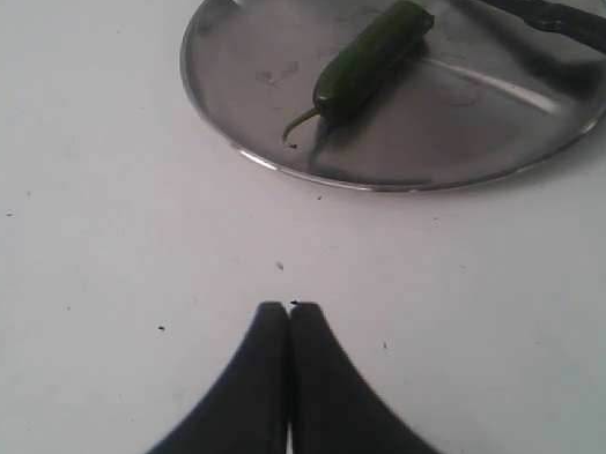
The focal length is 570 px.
(1) So how far is pixel (296,120) from the plate seen at (249,57)?
Solution: Best guess: 7.3 cm.
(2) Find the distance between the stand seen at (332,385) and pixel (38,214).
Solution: No stand in view, so I can't say.
